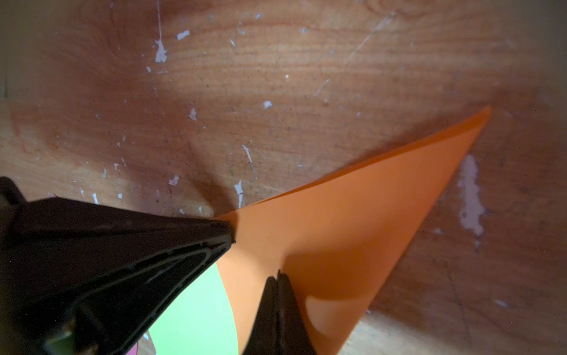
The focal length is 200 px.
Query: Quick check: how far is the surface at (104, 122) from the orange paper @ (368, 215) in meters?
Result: Looks like 0.204 m.
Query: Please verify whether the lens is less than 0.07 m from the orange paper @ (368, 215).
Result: Nope.
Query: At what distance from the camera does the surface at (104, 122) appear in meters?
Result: Its depth is about 0.162 m.
